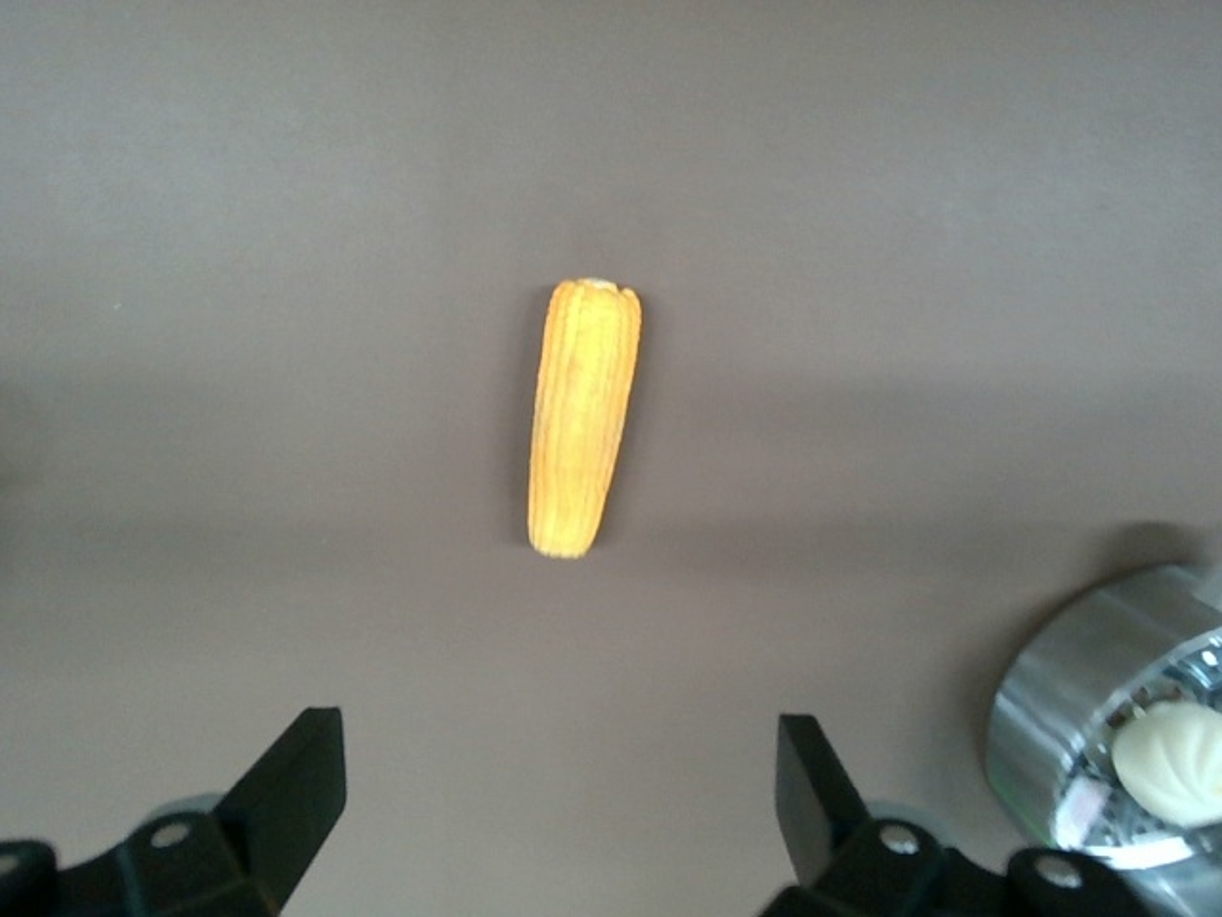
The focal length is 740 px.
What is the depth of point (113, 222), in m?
0.40
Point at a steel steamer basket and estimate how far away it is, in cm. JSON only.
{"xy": [1049, 719], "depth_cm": 44.1}
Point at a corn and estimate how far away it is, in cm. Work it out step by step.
Position in the image: (587, 417)
Endpoints: (560, 556), (599, 282)
Size in the image = sqrt((599 - 560)**2 + (556 - 282)**2) = 277 px
True size ~ 15.3 cm
Distance = focal length * true size / size in the image = 740 * 15.3 / 277 = 40.9 cm
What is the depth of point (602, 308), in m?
0.38
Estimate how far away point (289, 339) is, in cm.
41.9
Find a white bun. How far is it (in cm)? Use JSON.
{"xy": [1169, 747], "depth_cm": 47.2}
